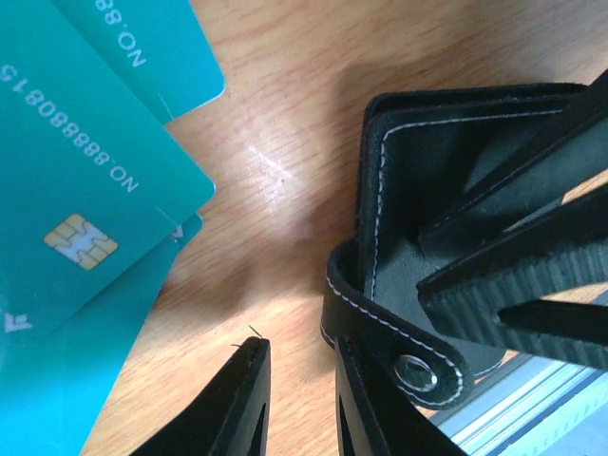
1. How much left-right adjustment before the fingers are lined up with the teal card at column 153, row 43?
0.027 m to the left
2. What vertical jog, in the gripper frame, puts the fingertips in line with the teal card at column 153, row 43?
0.073 m up
